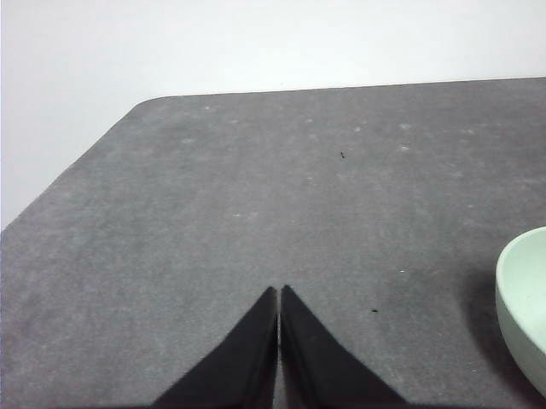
Operator: Does this frame include the bowl? Answer in JSON.
Robot: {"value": true}
